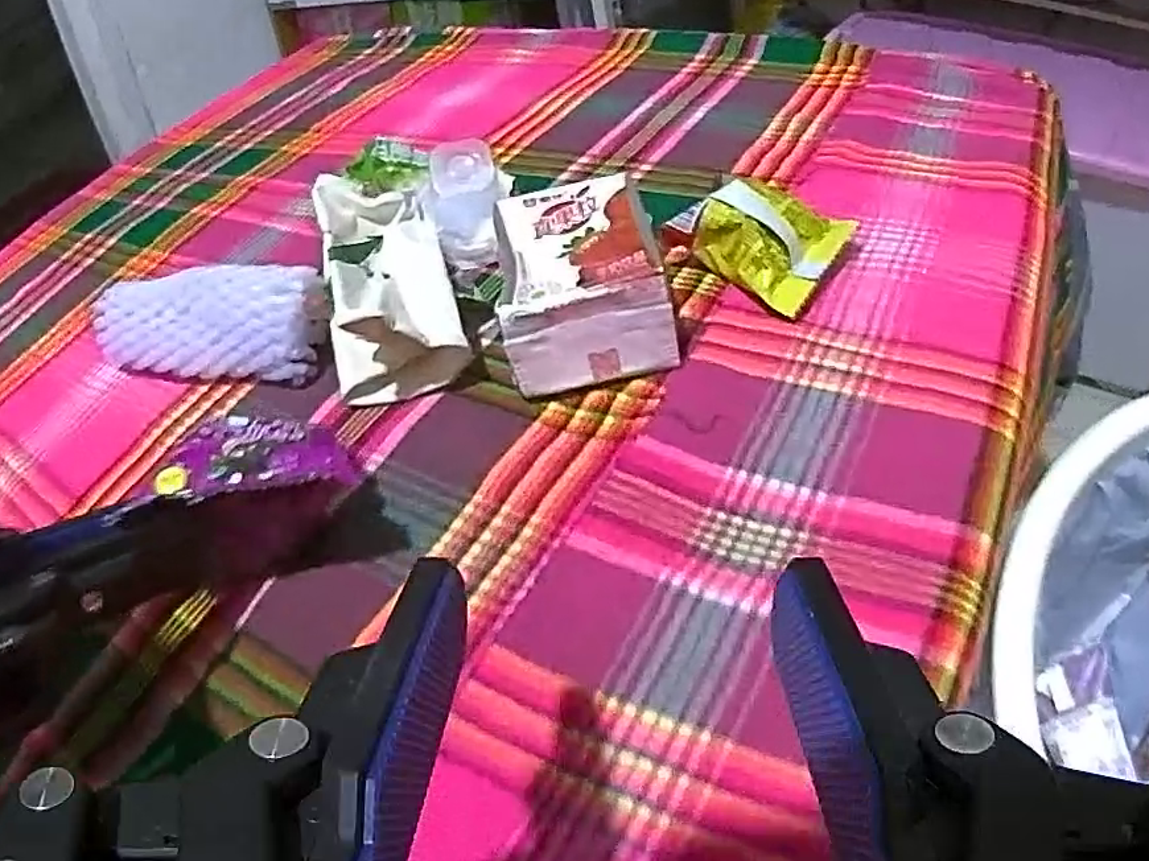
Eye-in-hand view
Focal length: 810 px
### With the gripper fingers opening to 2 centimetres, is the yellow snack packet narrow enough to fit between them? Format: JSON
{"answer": false}

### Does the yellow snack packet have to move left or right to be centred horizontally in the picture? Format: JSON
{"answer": "left"}

